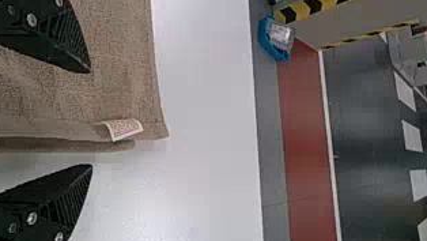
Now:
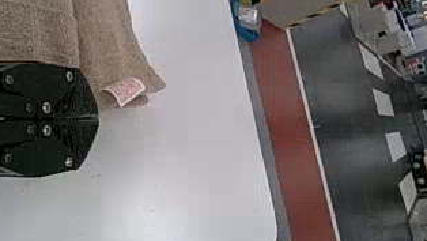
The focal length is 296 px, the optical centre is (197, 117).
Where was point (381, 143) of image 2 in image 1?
[404, 180]
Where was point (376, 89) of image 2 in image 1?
[406, 121]
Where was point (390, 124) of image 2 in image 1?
[417, 160]
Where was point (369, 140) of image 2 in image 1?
[391, 176]
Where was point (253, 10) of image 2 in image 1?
[287, 29]
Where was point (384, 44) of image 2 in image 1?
[421, 75]
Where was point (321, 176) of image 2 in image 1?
[334, 209]
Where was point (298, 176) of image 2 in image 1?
[309, 207]
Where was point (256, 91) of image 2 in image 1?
[277, 114]
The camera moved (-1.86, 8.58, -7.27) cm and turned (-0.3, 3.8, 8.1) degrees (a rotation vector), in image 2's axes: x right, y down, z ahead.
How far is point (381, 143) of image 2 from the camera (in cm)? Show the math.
Match in image 1: (404, 180)
Lens distortion: small
With the camera's turn undone = (404, 180) rotated by (0.3, -3.8, -8.1) degrees = (382, 149)
Parallax in y = 149 - 143 = 6 px, too small to triangulate
Estimated depth ~ 518.3 cm
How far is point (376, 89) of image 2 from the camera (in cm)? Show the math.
Match in image 1: (406, 121)
Lens distortion: small
With the camera's turn undone = (406, 121) rotated by (0.3, -3.8, -8.1) degrees = (376, 92)
Parallax in y = 92 - 89 = 3 px, too small to triangulate
Estimated depth ~ 615.7 cm
